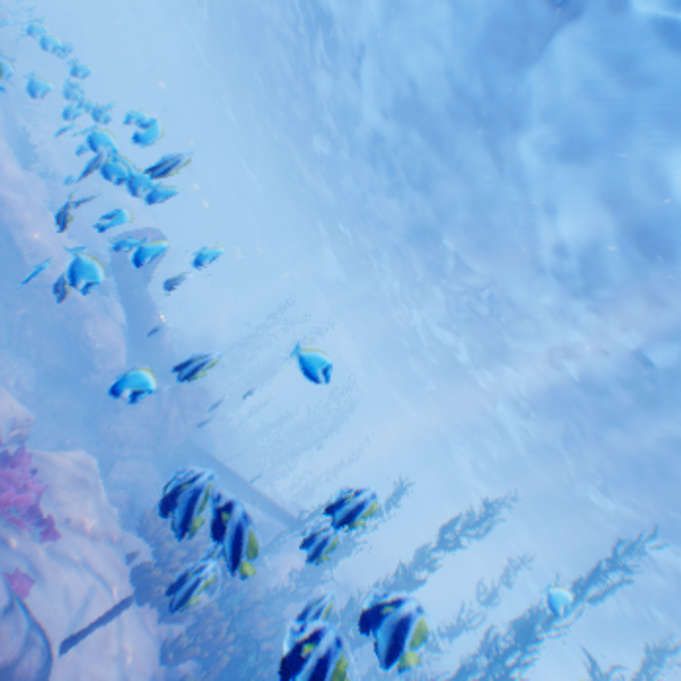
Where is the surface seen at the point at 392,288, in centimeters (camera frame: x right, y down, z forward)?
(295, -316, 3546)

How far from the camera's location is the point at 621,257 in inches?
599

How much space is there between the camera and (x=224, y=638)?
1198 centimetres

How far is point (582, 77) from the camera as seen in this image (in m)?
12.6

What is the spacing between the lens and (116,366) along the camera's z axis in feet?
63.9

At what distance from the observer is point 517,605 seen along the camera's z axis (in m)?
58.7

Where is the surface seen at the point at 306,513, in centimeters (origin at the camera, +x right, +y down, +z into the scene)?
(-97, 474, 1866)

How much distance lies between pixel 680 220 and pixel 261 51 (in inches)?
1003

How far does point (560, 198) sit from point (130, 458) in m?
13.4

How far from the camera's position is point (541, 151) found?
1543 centimetres

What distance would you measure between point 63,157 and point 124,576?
25.9 metres

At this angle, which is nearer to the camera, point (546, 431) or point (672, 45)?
point (672, 45)

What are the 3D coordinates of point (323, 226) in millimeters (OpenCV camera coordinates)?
(-1123, -7969, 41703)

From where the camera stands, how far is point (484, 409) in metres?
33.2

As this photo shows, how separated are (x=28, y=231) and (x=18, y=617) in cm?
1424

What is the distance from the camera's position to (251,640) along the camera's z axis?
45.9 ft

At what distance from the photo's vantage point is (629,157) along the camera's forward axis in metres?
12.9

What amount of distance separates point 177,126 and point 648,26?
188 ft

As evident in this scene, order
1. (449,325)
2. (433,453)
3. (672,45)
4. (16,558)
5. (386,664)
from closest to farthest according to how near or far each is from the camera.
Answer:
1. (386,664)
2. (16,558)
3. (672,45)
4. (449,325)
5. (433,453)

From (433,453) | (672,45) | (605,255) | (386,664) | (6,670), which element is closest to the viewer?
(386,664)

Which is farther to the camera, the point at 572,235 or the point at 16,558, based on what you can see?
the point at 572,235

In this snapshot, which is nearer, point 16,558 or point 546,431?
point 16,558

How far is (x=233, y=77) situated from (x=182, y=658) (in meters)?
37.7
